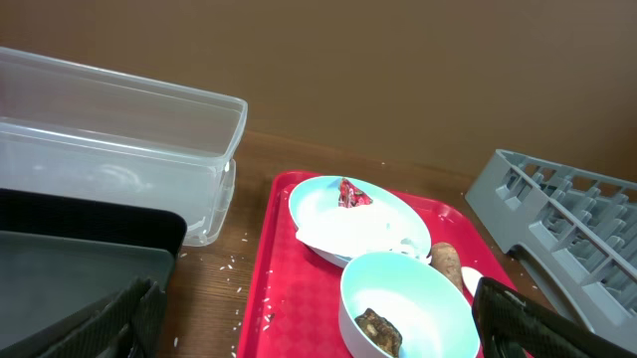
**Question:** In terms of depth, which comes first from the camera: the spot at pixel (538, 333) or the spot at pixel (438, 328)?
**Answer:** the spot at pixel (538, 333)

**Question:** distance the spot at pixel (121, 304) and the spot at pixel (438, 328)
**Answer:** 28.1 cm

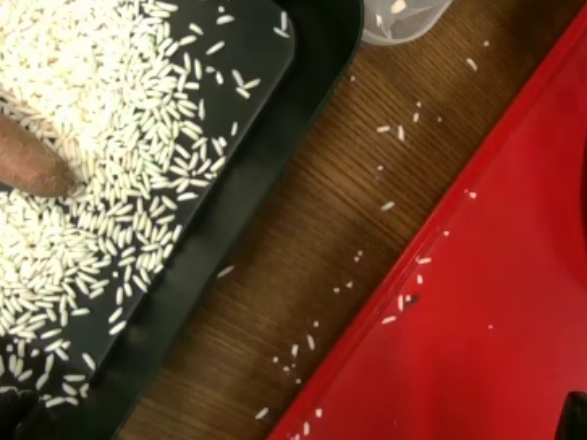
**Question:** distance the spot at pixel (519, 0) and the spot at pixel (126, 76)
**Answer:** 15.9 cm

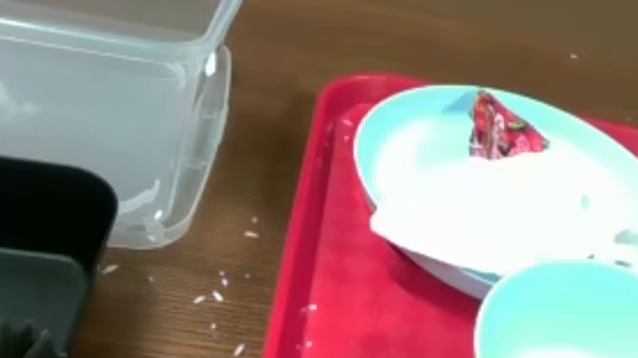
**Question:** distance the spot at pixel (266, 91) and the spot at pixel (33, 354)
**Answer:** 37.9 cm

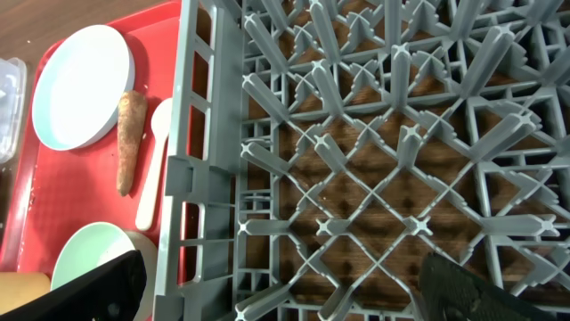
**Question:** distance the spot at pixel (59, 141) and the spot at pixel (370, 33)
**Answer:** 41.8 cm

